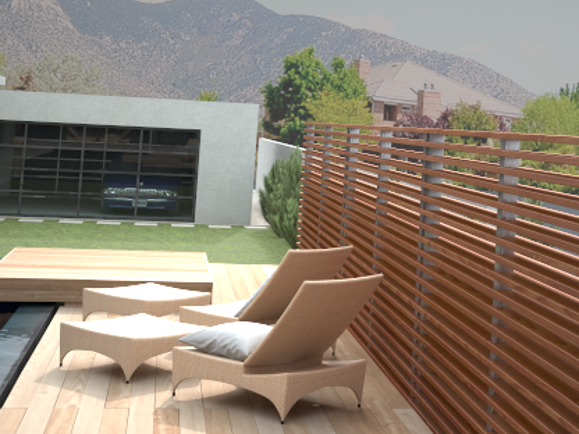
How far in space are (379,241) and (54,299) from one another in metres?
3.48

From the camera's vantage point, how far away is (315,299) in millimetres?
7460

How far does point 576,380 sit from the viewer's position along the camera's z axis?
485 centimetres

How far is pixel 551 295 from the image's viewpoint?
532 centimetres

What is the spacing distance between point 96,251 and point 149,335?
5.43 meters

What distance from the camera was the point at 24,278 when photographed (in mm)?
11488

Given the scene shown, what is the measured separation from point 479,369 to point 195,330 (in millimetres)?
2905

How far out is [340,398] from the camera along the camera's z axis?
8.17 metres

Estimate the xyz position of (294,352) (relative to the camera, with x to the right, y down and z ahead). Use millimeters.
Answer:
(43, 814, 7833)

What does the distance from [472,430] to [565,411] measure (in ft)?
4.95

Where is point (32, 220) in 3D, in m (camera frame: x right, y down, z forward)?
(-5.48, 0.00, 27.91)

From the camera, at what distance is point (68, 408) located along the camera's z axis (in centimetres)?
773

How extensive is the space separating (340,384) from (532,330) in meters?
2.46

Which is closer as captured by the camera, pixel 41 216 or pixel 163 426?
pixel 163 426

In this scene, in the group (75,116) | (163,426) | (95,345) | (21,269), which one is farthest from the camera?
(75,116)

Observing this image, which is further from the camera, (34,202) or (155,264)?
(34,202)

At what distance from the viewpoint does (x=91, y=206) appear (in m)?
28.8

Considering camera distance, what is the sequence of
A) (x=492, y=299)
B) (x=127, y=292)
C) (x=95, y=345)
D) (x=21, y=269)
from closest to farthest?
1. (x=492, y=299)
2. (x=95, y=345)
3. (x=127, y=292)
4. (x=21, y=269)

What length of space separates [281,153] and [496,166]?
27.6m

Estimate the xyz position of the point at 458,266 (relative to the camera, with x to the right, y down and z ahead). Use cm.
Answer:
(96, 28, 709)

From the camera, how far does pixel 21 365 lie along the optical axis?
914cm

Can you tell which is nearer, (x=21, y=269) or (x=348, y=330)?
(x=348, y=330)

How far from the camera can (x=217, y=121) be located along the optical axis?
28776 mm
